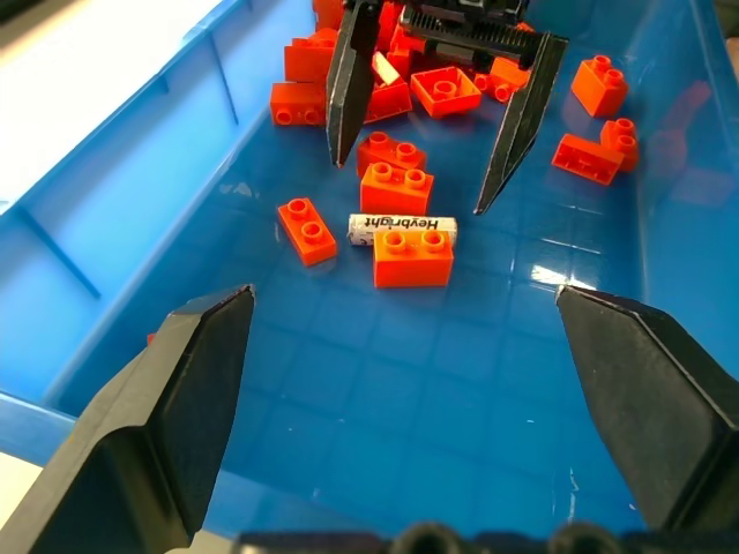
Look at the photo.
Order the shallow blue plastic bin located at (396, 409) and the battery located at (363, 224) by distance to the camera: which is closest? Use a full sentence.
Answer: In the comparison between the shallow blue plastic bin located at (396, 409) and the battery located at (363, 224), the closer to the camera is the shallow blue plastic bin.
How long is the orange brick located at (312, 239), measured along its longest visible side, in m? Use a full sentence.
Answer: In real life, the orange brick located at (312, 239) is about 0.031 metres long.
Along the viewing direction, how far away is the orange brick located at (312, 239), in m? Use a full sentence.
Answer: The estimated depth of the orange brick located at (312, 239) from the camera is 0.190 metres.
What's the grasp width for the orange brick located at (312, 239), in m? Use a full sentence.
Answer: The width across the orange brick located at (312, 239) works out to 0.015 metres.
Length of the straight line joining the shallow blue plastic bin located at (396, 409) and the orange brick located at (312, 239), in m? Use a full sentence.
Answer: Measured in 3D, the distance from the shallow blue plastic bin located at (396, 409) to the orange brick located at (312, 239) is 0.077 metres.
